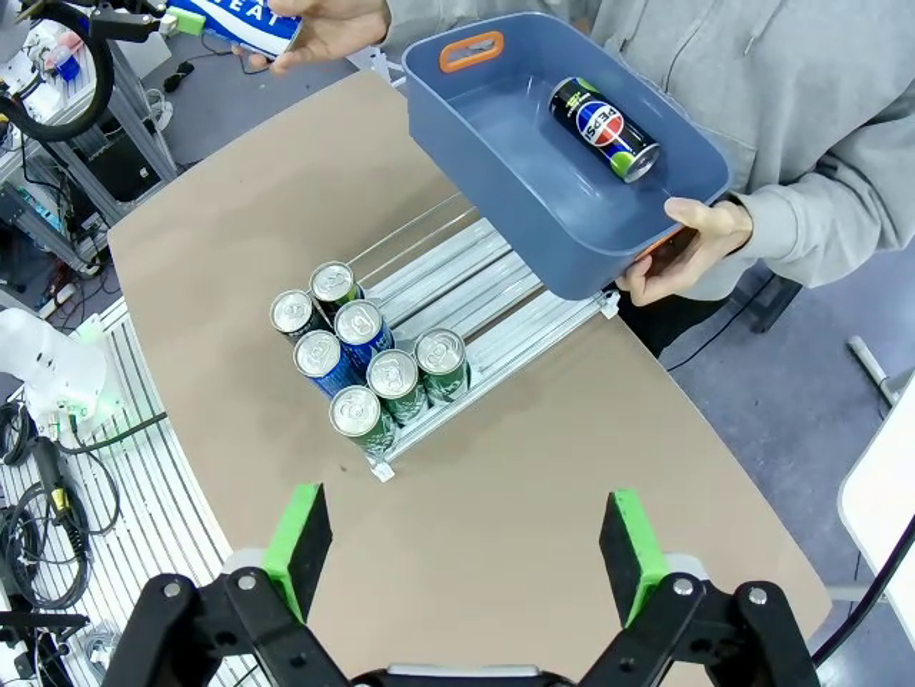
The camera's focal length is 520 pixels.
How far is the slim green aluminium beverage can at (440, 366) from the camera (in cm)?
52.0
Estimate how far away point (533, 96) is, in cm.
52.0
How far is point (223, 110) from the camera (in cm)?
203.6
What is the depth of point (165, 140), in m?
2.005
